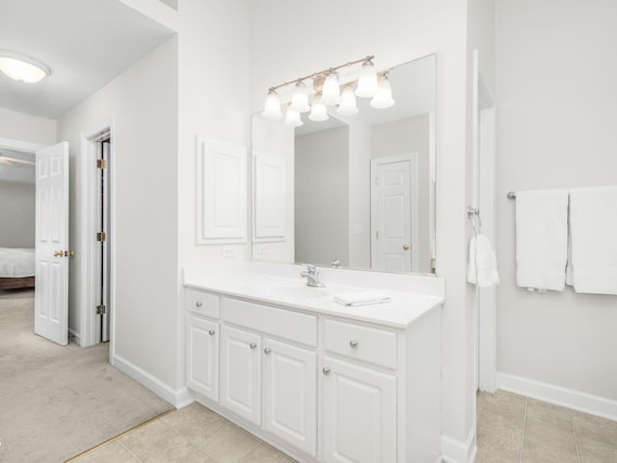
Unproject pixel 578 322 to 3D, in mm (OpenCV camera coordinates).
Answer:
(1780, 600, 2101)

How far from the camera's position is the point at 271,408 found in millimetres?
1665

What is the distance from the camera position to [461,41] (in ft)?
5.33

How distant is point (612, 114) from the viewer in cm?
197

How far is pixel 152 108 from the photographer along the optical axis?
239cm

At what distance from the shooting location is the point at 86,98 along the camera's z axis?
10.7 feet

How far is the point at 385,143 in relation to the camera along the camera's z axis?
1902mm

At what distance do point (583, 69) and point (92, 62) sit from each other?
3549 millimetres

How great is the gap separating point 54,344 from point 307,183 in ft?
10.5

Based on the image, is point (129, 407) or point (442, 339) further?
point (129, 407)

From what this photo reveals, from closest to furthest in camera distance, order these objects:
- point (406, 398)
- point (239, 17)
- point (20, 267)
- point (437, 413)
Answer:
1. point (406, 398)
2. point (437, 413)
3. point (239, 17)
4. point (20, 267)

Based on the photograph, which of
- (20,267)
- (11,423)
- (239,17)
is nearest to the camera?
(11,423)

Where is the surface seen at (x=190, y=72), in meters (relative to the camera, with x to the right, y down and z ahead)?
(-0.82, -1.10, 2.24)

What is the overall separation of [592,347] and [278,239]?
7.24ft

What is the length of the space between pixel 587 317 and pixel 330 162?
6.42ft

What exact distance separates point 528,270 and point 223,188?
226 cm

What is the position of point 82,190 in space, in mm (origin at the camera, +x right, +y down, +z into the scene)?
(-2242, -410, 3233)

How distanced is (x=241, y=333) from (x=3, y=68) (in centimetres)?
277

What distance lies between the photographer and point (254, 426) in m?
1.86

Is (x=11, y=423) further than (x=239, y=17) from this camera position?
No

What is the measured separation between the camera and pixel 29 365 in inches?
111

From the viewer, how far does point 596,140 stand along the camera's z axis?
2019 mm

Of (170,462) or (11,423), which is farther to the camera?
(11,423)
